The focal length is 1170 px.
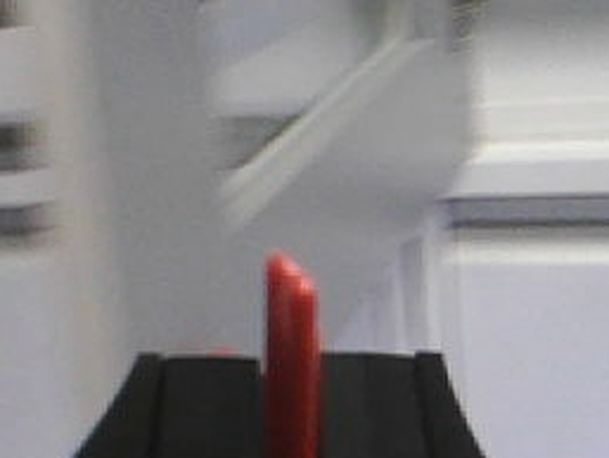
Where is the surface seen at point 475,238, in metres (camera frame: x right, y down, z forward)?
(0.108, 0.006, 0.741)

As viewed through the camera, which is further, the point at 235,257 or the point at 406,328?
the point at 406,328

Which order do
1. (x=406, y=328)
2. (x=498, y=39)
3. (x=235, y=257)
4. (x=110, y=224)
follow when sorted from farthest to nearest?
(x=498, y=39) → (x=406, y=328) → (x=235, y=257) → (x=110, y=224)

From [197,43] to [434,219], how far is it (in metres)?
0.389

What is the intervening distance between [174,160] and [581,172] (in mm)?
405

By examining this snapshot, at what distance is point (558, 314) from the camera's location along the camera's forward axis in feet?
2.435

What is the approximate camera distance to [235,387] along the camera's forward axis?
0.112 meters

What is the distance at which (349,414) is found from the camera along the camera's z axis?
107 millimetres

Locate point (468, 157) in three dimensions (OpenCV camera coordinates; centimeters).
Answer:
(10.2, -4.4, 72.8)

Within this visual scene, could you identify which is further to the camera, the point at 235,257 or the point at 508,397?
the point at 508,397

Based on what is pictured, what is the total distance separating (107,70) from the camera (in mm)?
326

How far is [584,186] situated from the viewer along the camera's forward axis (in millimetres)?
713

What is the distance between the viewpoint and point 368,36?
2.033 feet

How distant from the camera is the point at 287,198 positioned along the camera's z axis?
458 mm

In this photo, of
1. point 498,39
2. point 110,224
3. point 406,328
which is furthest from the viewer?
point 498,39

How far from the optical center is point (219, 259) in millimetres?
397

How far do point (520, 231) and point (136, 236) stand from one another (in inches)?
17.08

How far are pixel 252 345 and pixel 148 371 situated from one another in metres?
0.256

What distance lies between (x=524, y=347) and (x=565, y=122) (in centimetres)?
14.7

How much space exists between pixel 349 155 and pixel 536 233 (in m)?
0.244

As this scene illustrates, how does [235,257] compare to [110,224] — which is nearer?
[110,224]

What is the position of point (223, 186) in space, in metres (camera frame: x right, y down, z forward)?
(-0.028, -0.015, 0.404)

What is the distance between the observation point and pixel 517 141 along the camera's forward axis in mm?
737
